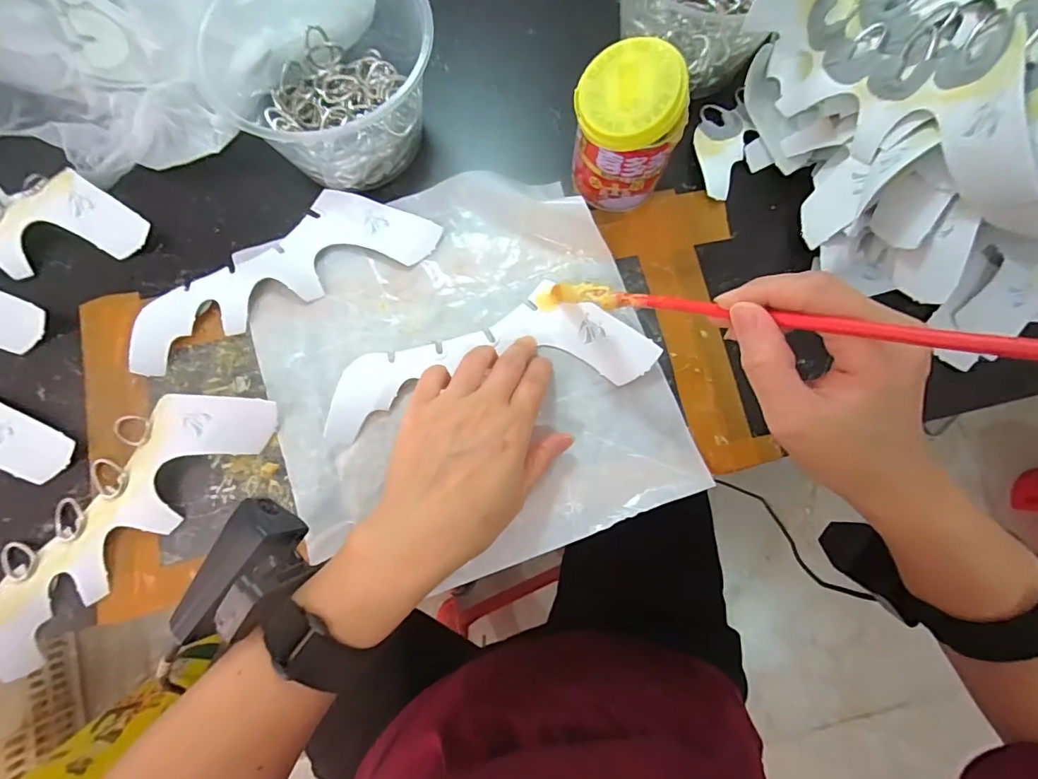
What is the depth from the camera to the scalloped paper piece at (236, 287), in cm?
34.9
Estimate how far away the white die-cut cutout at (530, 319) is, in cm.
33.3
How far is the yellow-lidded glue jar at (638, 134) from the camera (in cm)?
32.6
